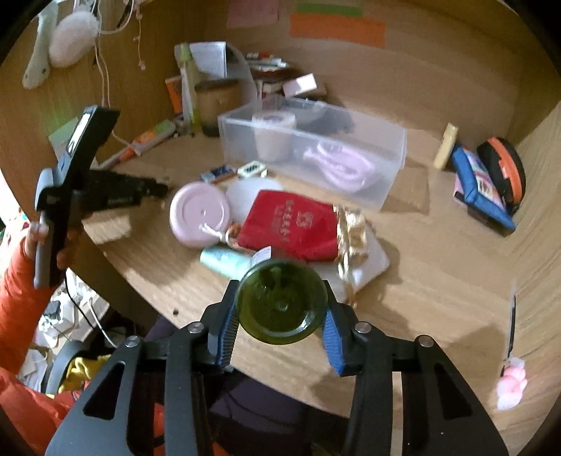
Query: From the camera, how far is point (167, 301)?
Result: Around 0.174 m.
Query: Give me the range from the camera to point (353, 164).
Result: Around 0.228 m.
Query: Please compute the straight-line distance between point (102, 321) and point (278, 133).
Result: Around 0.781 m.
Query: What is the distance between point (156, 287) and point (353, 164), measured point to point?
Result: Around 0.247 m.
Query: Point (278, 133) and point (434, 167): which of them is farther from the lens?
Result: Point (434, 167).
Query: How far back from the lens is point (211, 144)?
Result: Around 0.381 m.
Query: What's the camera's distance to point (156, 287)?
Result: Around 0.183 m.
